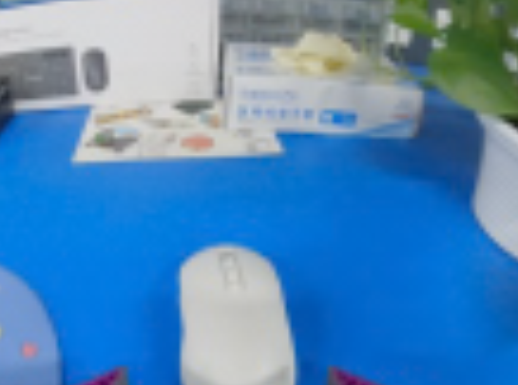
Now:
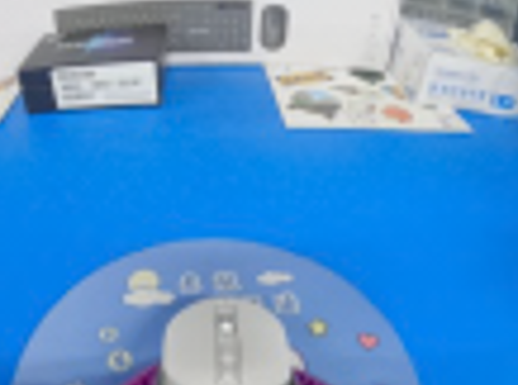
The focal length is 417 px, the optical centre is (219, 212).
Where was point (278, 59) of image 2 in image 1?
[103, 99]
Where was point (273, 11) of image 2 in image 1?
[91, 55]
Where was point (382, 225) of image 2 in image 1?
[108, 249]
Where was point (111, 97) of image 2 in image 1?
out of view
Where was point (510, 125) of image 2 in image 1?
[352, 143]
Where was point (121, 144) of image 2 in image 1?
out of view
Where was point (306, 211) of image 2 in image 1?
[45, 235]
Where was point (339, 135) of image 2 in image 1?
[120, 166]
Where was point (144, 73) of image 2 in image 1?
out of view
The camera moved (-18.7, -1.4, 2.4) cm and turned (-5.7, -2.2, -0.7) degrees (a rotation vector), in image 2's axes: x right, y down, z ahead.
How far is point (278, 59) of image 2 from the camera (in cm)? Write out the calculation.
Same point in image 1: (103, 99)
Lens distortion: too large to triangulate
Depth ≈ 45.0 cm
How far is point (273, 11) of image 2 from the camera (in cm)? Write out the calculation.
Same point in image 1: (91, 55)
Lens distortion: too large to triangulate
Depth ≈ 41.1 cm
